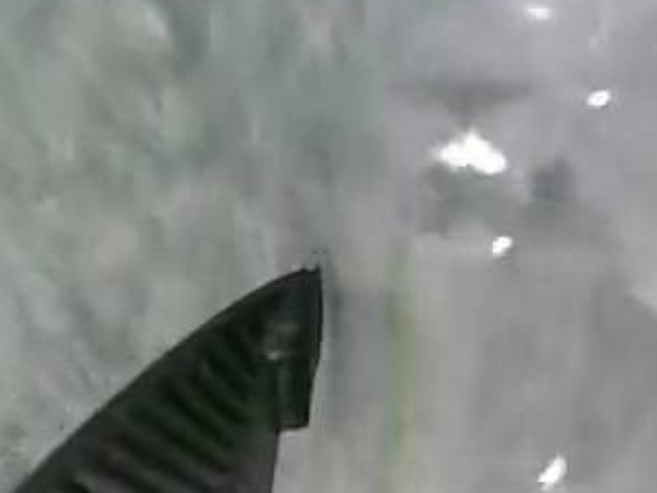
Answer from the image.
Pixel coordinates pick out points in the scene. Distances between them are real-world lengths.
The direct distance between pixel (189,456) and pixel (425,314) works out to 3.7 centimetres.
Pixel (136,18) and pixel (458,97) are 3.8 centimetres apart.
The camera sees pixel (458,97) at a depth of 11.7 centimetres.
